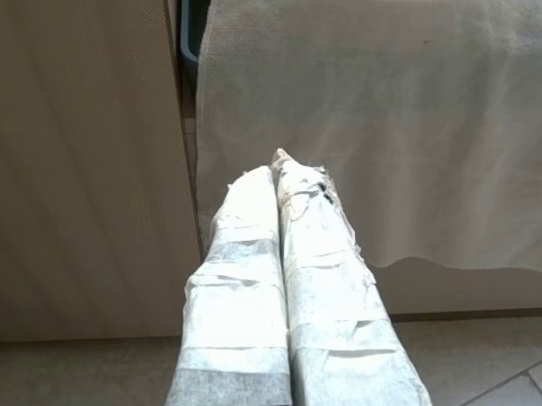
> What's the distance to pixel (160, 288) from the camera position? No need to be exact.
58 centimeters, roughly.
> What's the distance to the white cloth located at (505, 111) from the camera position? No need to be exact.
37 centimeters, roughly.
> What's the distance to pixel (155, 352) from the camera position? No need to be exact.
75 centimeters, roughly.
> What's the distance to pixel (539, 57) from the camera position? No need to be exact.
35 centimeters, roughly.
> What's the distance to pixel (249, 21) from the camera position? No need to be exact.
33 centimeters, roughly.
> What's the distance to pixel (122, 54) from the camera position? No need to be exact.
30 centimeters, roughly.
